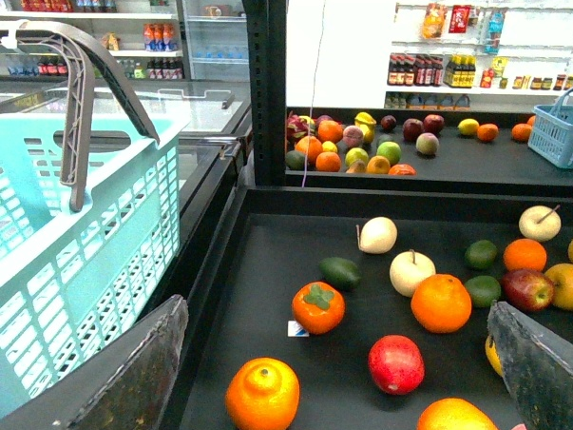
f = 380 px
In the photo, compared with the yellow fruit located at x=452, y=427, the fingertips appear higher.
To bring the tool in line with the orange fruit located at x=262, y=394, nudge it left.
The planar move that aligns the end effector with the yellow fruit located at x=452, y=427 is 16cm to the right and 34cm down.
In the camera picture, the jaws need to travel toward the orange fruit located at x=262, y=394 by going down.
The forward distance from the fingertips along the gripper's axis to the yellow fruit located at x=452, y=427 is 18cm.
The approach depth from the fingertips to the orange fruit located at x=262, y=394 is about 22cm.
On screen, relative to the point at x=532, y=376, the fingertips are higher.
